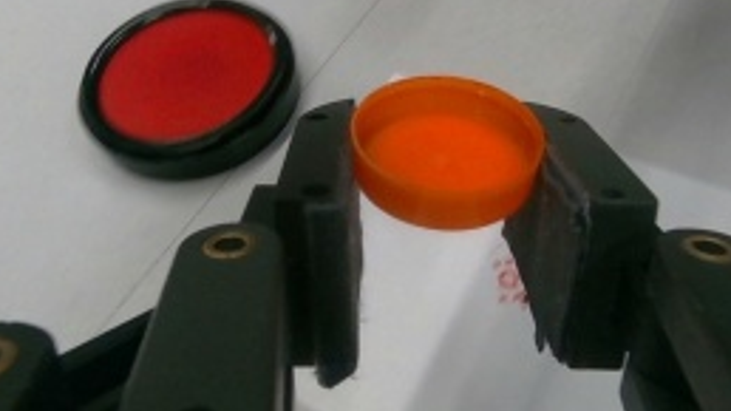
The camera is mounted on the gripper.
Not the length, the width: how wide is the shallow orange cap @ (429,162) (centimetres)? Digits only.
2.4
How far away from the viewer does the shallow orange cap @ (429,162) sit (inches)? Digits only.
3.1
